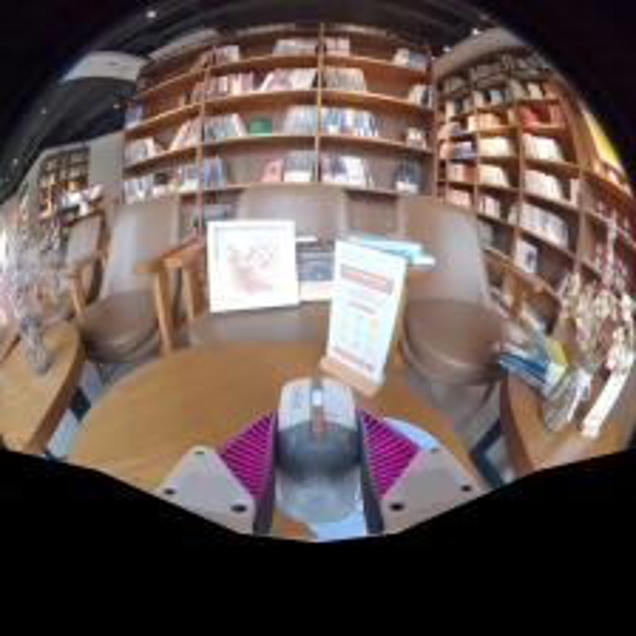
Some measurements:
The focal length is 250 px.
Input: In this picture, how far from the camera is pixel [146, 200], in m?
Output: 0.87
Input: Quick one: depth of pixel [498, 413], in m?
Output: 0.94
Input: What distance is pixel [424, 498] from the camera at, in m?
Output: 0.06
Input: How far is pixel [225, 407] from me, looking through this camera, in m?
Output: 0.33
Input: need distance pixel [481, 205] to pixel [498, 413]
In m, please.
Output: 2.37
